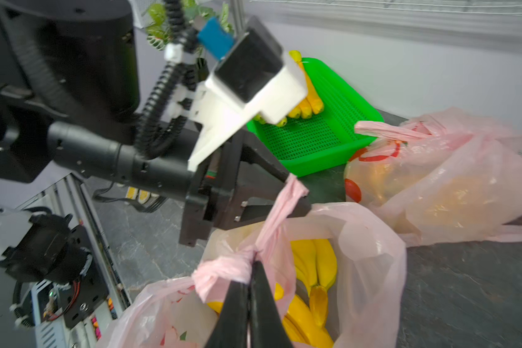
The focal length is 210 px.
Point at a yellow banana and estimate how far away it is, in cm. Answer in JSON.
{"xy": [326, 273], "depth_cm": 30.3}
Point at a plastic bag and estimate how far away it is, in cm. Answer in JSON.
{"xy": [444, 178], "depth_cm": 26.9}
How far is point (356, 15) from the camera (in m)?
0.518
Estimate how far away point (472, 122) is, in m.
0.309
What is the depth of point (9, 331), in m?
0.367
